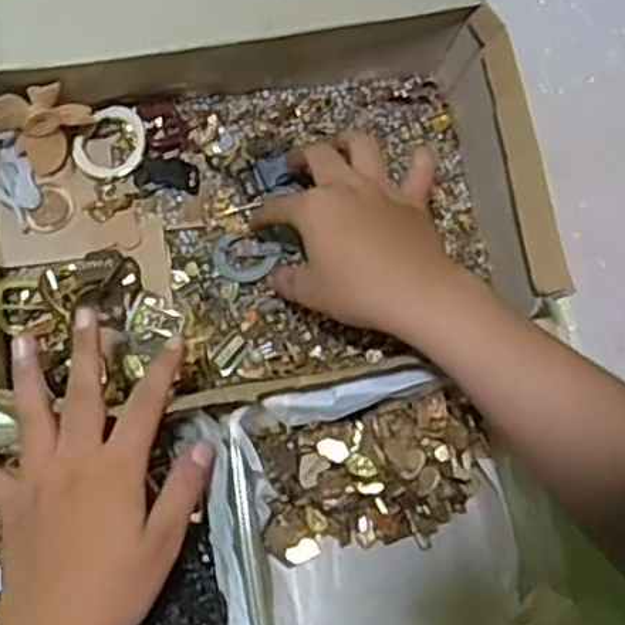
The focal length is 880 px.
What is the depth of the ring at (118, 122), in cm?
59.1
